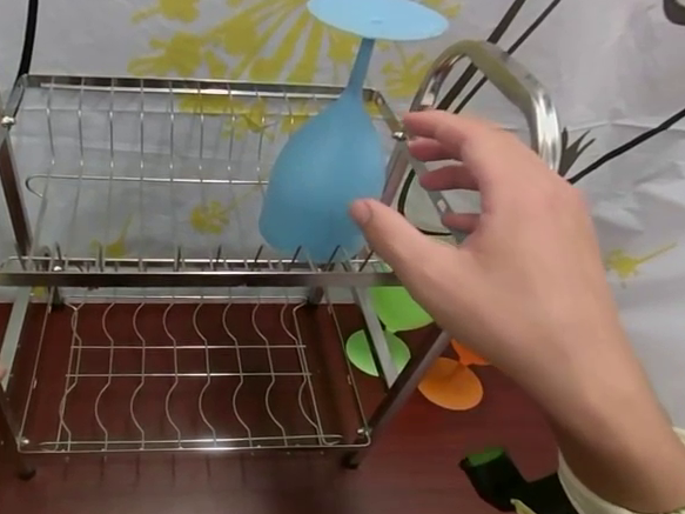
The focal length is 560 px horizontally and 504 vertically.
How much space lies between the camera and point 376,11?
12.93 inches

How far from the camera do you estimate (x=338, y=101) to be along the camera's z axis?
0.36 metres

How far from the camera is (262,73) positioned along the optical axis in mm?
475

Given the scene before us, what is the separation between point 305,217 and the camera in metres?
0.38

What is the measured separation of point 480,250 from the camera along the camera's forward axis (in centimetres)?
24.2

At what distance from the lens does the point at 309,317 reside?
2.243ft

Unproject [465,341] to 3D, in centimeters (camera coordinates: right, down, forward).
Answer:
(4.8, 3.9, 24.4)

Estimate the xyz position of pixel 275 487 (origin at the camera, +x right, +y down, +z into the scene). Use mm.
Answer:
(-61, 242, 519)

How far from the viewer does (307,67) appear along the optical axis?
0.48 meters

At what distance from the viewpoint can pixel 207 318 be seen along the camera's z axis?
61.1cm

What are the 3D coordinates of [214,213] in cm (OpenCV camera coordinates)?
(-13.0, -5.1, 56.7)

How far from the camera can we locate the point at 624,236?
0.72 m
